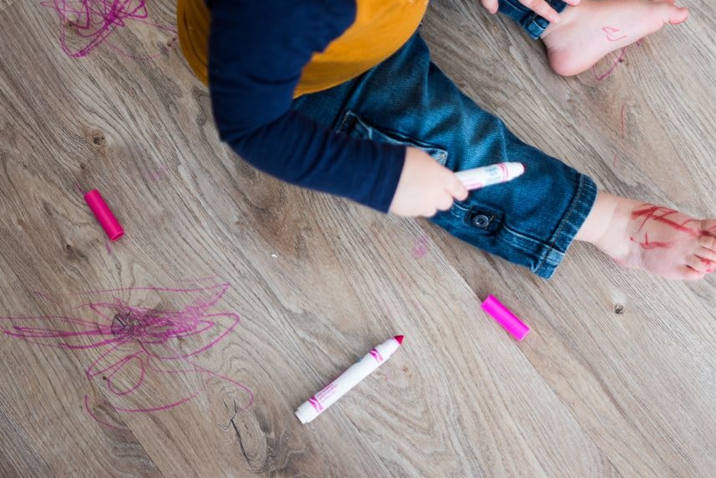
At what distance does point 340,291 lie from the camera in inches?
32.0

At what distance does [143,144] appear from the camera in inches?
32.5

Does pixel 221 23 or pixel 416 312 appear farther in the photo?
pixel 416 312

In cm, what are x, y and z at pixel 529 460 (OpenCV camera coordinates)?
(21, 27, 79)

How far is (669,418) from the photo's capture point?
0.80 m

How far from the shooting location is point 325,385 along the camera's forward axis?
2.63 feet

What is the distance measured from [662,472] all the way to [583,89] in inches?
19.1

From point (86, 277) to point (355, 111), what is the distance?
389mm

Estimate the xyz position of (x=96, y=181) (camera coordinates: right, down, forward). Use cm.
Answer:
(-33, -7, 82)

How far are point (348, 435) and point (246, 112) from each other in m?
0.43

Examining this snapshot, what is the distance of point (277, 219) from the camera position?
32.3 inches

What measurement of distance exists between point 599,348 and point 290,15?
21.7 inches

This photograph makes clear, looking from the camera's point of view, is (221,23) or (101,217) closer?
(221,23)

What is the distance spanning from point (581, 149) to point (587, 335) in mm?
235

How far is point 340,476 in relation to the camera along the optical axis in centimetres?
79

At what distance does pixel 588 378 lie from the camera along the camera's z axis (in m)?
0.80

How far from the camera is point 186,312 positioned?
80 centimetres

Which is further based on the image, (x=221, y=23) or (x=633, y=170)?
(x=633, y=170)

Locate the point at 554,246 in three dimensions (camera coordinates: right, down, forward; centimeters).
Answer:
(23, 1, 76)

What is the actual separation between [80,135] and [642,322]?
739mm

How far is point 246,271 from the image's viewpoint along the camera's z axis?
812mm
